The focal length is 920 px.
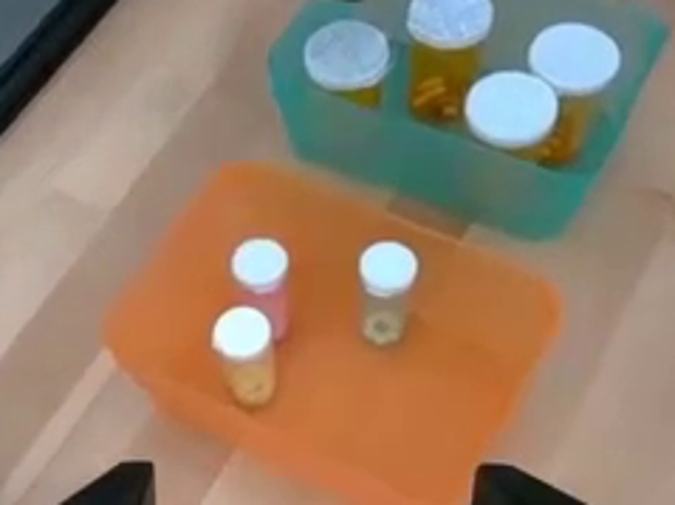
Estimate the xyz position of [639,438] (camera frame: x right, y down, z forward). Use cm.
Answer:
(14.6, 9.2, 46.0)

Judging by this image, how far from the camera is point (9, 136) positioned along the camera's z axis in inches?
22.59

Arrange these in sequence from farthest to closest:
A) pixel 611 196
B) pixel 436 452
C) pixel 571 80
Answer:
pixel 611 196 > pixel 571 80 > pixel 436 452

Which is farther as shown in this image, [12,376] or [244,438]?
[12,376]

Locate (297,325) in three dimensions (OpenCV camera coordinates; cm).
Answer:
(-2.3, 4.0, 49.5)

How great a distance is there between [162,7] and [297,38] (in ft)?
0.497

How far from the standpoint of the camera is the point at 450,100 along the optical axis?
547 mm

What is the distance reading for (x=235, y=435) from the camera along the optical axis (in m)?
0.438

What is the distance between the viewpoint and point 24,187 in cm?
55.0

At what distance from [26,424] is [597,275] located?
12.43 inches

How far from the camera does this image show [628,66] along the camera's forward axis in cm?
51.6

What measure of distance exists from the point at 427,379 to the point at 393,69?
7.23 inches

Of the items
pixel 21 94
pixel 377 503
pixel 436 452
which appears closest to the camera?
pixel 377 503

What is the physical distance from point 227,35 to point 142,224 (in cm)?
15.9

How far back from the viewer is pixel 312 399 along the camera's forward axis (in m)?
0.470

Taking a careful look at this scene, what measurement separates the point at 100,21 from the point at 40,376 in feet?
0.892

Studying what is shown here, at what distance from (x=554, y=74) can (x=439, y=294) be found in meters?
0.131

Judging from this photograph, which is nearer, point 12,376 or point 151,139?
point 12,376

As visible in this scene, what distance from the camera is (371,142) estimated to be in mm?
518

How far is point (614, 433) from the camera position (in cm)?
46.1

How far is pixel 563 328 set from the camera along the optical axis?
49.4cm

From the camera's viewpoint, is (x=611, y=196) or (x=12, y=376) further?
(x=611, y=196)

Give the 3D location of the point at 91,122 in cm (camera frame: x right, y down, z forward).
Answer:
(-15.7, -8.2, 57.9)
